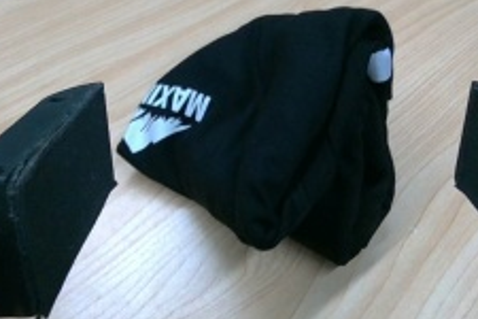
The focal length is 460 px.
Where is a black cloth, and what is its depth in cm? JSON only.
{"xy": [255, 132], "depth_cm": 21.0}
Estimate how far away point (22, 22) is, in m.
0.376
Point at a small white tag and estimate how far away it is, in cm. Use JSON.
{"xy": [381, 58], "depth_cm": 20.9}
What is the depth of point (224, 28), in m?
0.367
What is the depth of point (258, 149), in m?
0.203
